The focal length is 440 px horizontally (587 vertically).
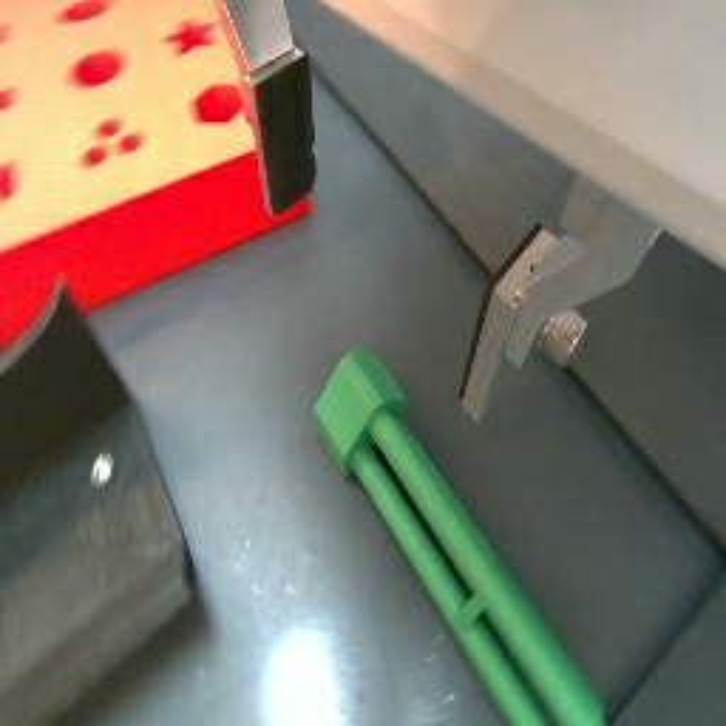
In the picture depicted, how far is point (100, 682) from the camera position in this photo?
187mm

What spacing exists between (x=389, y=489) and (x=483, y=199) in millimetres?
151

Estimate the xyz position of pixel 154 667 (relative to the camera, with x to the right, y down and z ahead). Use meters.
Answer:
(-0.086, 0.099, 0.189)

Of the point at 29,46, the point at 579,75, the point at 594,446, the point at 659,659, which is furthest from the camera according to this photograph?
the point at 29,46

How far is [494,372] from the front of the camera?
11.9 centimetres

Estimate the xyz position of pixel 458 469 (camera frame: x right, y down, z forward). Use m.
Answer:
(0.053, 0.041, 0.226)

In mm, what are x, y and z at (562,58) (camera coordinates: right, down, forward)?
(30, -33, 64)

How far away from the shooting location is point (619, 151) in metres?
0.062

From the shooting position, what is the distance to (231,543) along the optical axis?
211 millimetres

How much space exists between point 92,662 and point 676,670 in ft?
0.727

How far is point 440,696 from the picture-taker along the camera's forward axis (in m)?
0.183

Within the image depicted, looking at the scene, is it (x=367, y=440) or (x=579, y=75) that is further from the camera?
(x=367, y=440)

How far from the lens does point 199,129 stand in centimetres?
26.7

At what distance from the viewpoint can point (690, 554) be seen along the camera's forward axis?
205 millimetres

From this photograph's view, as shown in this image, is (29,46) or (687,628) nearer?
(687,628)

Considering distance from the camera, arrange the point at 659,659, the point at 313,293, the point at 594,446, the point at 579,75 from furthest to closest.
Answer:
the point at 313,293
the point at 594,446
the point at 659,659
the point at 579,75

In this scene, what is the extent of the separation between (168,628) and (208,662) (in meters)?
0.022

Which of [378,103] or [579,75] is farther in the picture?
[378,103]

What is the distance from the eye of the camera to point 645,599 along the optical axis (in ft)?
0.647

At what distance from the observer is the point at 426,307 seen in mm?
270

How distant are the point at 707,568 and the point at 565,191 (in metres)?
0.154

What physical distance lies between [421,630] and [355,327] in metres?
0.129

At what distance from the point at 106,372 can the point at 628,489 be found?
0.863ft
